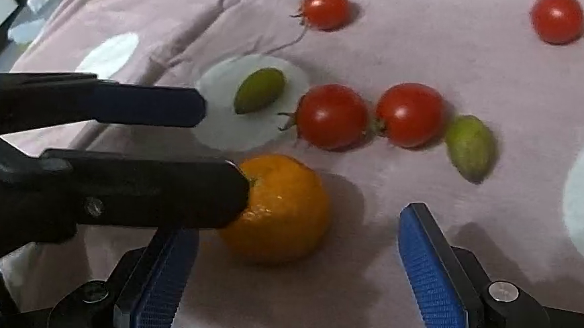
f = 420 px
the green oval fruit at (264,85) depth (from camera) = 22.0 cm
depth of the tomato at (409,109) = 16.5 cm
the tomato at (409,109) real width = 2.8 cm
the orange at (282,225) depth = 13.9 cm
